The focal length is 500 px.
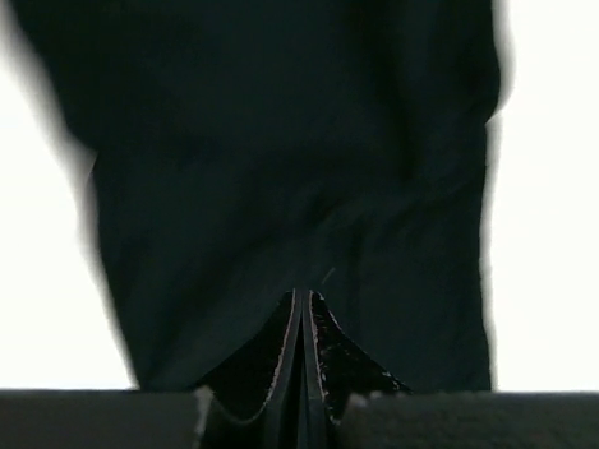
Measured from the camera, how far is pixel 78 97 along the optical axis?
0.21 m

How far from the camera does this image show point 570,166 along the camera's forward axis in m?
0.41

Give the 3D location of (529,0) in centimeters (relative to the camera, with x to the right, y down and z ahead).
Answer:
(17.2, -16.8, 37.3)

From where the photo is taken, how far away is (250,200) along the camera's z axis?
0.25 metres

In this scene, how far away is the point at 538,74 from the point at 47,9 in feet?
1.11

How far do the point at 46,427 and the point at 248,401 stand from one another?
0.140 feet

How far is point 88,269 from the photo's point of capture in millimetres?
219

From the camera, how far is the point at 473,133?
0.33 metres

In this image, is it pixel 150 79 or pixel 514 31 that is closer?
pixel 150 79

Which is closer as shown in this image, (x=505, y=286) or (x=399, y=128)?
(x=399, y=128)

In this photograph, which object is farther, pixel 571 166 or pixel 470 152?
pixel 571 166

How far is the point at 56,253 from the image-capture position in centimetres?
21.3

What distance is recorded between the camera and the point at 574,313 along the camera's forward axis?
0.42 m

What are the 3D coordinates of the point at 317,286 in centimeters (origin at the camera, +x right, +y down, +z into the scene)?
(1.0, 3.6, 27.6)

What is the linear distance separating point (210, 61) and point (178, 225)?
3.06 inches

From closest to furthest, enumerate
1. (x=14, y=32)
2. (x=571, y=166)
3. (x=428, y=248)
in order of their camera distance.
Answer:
1. (x=14, y=32)
2. (x=428, y=248)
3. (x=571, y=166)

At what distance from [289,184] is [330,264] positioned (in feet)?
0.17

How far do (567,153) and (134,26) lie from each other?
1.142 feet

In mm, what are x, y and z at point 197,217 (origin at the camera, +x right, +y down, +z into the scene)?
(-48, -2, 237)

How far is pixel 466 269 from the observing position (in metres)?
0.34

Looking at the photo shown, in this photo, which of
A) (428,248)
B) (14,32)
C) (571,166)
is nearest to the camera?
(14,32)

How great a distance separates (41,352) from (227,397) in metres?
0.17

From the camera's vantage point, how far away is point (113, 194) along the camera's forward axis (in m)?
0.22
